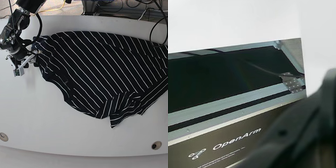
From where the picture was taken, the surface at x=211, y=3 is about 485 mm away.
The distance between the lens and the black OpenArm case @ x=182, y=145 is 994 mm.
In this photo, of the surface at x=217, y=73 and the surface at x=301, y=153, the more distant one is the surface at x=217, y=73.
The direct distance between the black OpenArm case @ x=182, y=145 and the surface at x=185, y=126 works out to 57 mm.
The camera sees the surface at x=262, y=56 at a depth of 1350 mm.
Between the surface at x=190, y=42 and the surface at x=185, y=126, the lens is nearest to the surface at x=190, y=42.
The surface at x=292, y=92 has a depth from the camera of 1220 mm.
